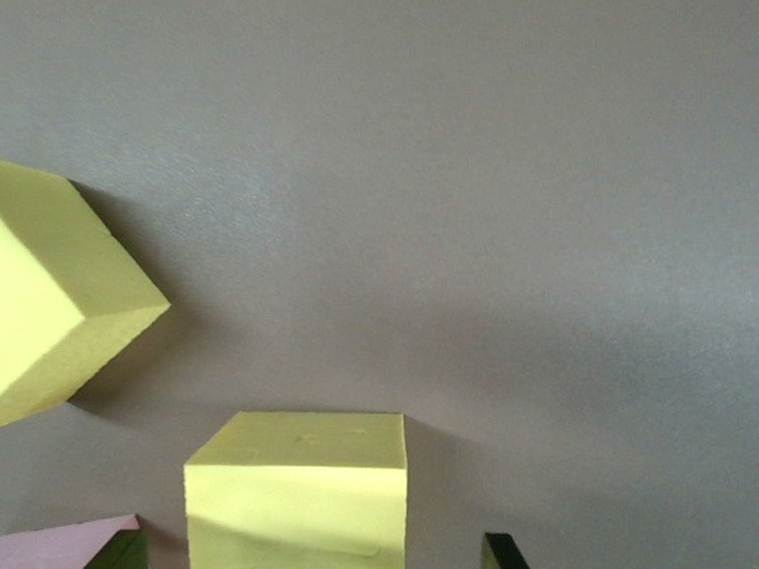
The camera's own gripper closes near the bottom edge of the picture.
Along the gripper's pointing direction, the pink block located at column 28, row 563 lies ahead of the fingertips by 35mm.
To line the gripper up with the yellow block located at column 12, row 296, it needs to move 83mm left.
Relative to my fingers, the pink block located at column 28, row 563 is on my left.
